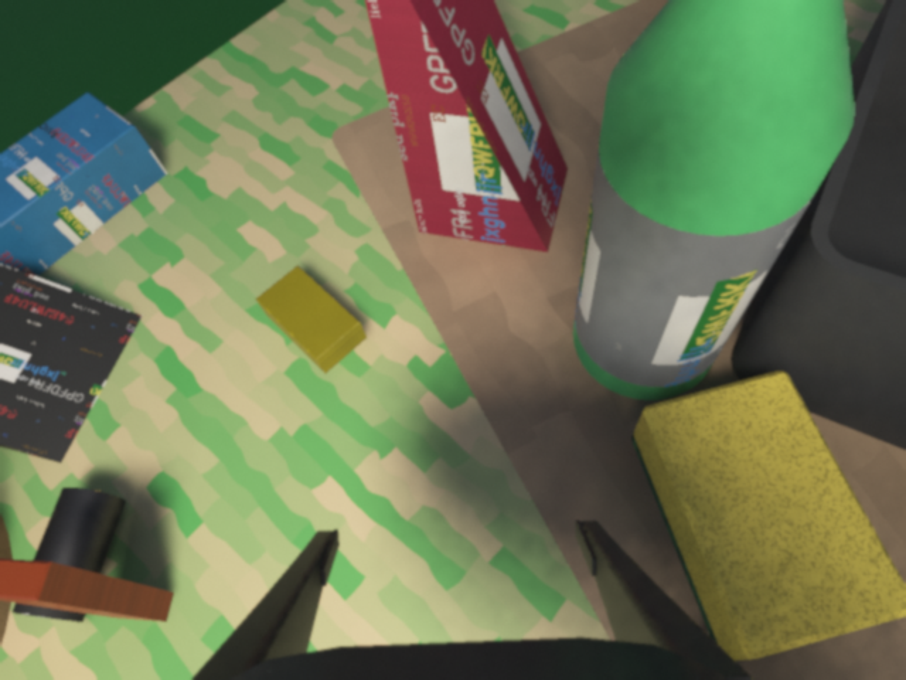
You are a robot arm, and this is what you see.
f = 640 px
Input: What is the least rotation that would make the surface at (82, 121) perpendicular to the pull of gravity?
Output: 0°
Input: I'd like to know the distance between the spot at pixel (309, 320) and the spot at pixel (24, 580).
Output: 6.0 in
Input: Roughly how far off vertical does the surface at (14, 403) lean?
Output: 66°
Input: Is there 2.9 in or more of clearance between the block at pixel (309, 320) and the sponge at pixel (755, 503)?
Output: Yes
